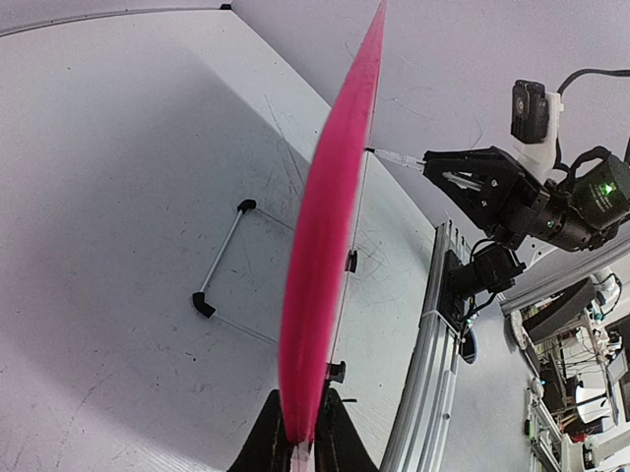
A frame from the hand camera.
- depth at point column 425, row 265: 62.7 centimeters
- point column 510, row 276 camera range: 50.0 centimeters
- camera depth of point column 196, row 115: 41.3 centimeters
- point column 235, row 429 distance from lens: 25.2 centimeters
